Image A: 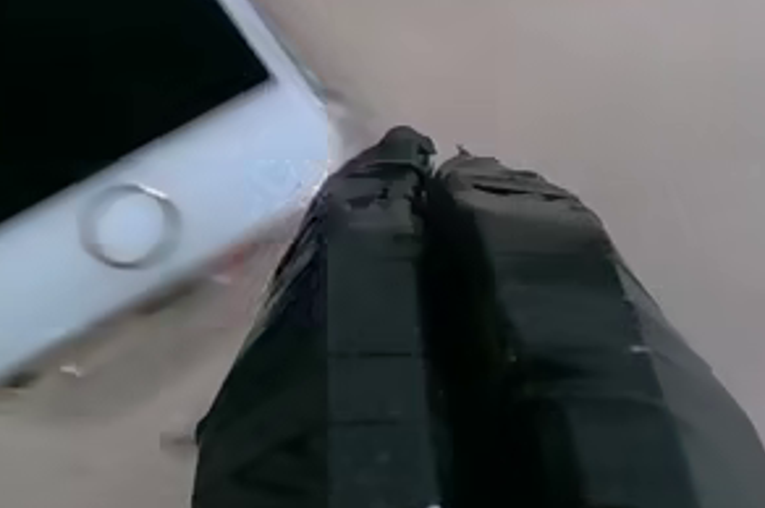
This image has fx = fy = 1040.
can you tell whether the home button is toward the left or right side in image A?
left
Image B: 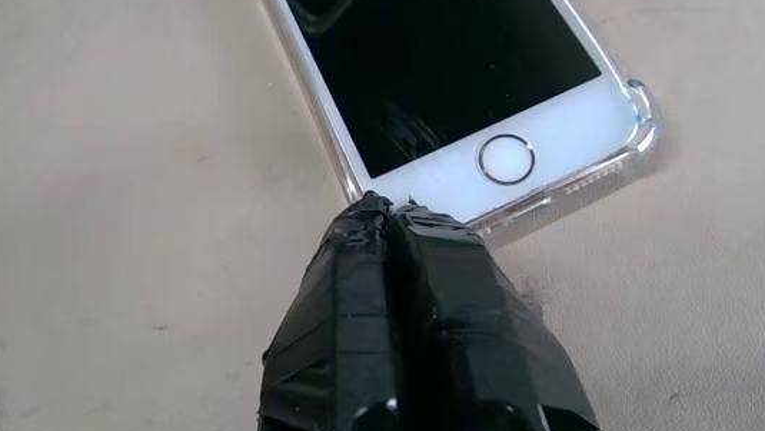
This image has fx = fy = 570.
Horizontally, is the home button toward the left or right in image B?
right
